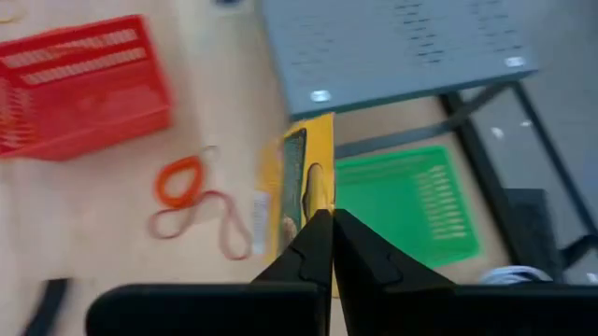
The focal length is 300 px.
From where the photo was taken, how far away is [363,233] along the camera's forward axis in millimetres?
83

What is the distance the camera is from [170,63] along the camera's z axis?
0.361 meters

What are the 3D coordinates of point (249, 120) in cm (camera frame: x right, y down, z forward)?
(-6.0, -5.6, 35.4)

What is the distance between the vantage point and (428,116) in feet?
1.268

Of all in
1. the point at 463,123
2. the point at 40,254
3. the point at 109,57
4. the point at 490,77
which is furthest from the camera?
the point at 463,123

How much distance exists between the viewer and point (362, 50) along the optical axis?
23.7cm

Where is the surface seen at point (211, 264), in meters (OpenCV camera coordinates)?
(-0.090, 0.097, 0.304)

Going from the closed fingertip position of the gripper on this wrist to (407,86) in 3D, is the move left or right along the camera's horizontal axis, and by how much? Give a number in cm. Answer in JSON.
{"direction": "right", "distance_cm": 7.2}

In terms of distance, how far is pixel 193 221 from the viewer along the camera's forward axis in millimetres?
314

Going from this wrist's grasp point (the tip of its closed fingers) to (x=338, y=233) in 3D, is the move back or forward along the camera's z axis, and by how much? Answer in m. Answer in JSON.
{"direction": "back", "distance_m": 0.023}

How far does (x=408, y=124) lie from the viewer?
1.243 feet

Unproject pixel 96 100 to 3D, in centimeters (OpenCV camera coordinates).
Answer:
(-22.8, -7.7, 33.5)

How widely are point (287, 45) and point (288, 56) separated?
1.0 cm

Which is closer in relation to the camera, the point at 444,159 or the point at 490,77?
the point at 490,77

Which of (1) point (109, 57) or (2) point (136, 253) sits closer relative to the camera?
(2) point (136, 253)

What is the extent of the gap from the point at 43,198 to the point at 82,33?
17.0 cm

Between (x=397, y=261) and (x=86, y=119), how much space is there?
0.373 metres

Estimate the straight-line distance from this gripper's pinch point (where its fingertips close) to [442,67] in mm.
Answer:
196

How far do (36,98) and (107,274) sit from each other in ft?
0.684

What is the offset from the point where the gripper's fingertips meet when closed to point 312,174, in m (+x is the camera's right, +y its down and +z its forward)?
(-0.006, -0.016, 0.010)

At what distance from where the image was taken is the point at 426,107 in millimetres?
390

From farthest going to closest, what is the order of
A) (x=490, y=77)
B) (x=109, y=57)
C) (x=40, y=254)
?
1. (x=109, y=57)
2. (x=40, y=254)
3. (x=490, y=77)

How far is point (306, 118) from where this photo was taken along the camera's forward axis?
220 millimetres

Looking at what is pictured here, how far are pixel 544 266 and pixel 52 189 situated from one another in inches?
21.45

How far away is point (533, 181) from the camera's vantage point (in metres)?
1.339

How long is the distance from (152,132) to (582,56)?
85.39 inches
